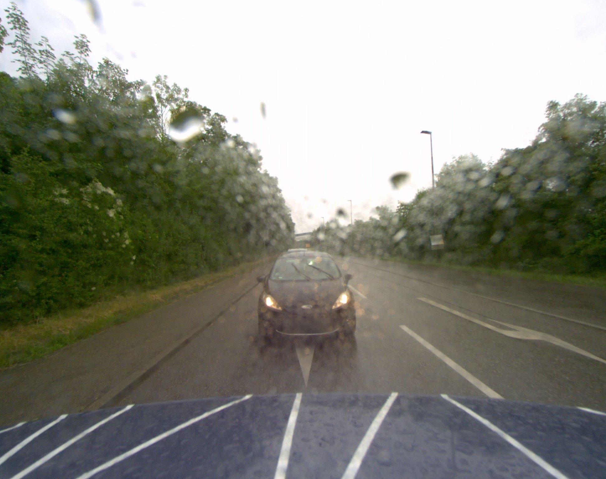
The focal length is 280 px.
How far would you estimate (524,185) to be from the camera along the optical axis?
1651 cm

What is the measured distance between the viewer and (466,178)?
1814 cm

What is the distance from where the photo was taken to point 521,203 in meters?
13.8

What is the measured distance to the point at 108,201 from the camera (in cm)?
766

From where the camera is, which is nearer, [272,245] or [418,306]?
[418,306]

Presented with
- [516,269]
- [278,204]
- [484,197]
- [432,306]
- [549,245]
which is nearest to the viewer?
[432,306]

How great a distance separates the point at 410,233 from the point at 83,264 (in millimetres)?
29443

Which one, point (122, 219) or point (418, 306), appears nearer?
point (418, 306)

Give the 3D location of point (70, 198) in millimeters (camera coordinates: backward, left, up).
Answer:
(-7402, 6118, 1054)

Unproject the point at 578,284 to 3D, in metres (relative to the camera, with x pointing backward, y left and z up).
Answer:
(-9.80, -9.52, -1.57)

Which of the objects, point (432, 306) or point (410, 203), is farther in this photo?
point (410, 203)

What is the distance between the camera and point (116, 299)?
8.00 m

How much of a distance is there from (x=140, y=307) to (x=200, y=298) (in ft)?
7.79

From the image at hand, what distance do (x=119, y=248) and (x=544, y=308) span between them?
11.3 m

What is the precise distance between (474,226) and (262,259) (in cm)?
2307

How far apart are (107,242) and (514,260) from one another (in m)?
19.2

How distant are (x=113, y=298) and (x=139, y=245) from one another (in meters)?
2.05

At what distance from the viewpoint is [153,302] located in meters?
8.48

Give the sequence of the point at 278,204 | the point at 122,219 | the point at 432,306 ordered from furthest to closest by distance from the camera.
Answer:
the point at 278,204 → the point at 122,219 → the point at 432,306

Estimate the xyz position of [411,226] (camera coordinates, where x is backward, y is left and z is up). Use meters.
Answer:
(-26.55, -10.08, 1.16)

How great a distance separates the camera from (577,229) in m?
11.5

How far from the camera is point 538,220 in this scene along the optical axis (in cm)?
1447

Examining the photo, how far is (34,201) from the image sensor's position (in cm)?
599
